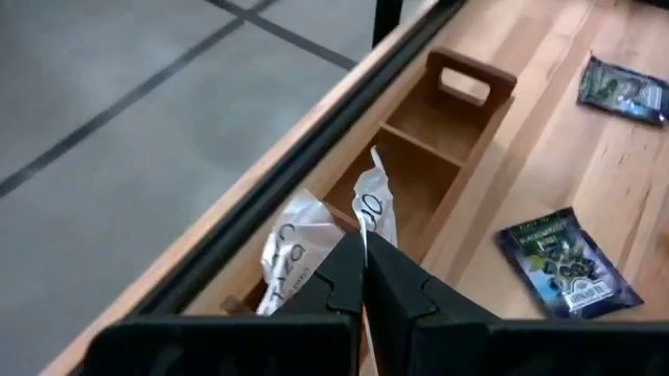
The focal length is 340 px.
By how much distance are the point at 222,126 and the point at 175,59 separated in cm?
54.4

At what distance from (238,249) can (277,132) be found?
45.67 inches

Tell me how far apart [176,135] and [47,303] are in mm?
714

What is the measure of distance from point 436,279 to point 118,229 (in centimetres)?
135.8

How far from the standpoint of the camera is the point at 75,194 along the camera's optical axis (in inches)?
49.22

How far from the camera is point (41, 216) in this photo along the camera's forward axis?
121.0 centimetres

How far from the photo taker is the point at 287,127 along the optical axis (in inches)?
53.98

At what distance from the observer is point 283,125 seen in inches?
54.28

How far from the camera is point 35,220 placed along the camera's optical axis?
1201 millimetres

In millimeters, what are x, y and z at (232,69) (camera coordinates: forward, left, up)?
(1571, 486, 566)

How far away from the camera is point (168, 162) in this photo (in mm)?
1310

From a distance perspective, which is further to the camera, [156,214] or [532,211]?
[156,214]

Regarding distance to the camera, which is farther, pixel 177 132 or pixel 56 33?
pixel 56 33

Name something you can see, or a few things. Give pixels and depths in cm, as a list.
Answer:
- brown wooden three-compartment tray (463, 123): 29.2 cm
- small white-and-orange sachet (372, 209): 12.9 cm

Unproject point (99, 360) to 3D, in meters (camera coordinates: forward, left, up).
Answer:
(0.034, 0.024, -0.017)

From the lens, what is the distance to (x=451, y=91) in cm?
28.2

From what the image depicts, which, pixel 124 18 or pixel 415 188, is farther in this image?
pixel 124 18

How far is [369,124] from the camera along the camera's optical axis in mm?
303
